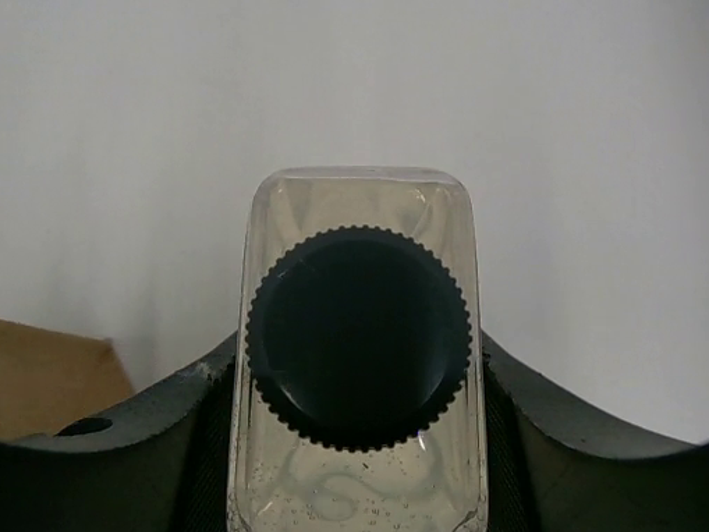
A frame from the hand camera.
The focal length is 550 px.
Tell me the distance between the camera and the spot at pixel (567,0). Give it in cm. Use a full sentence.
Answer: Looking through the camera, the spot at pixel (567,0) is about 46.7 cm away.
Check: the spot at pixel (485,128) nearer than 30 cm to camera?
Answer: no
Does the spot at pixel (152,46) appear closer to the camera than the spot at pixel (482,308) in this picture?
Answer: no
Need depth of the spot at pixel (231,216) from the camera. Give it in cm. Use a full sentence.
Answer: In camera coordinates, the spot at pixel (231,216) has a depth of 41.6 cm.
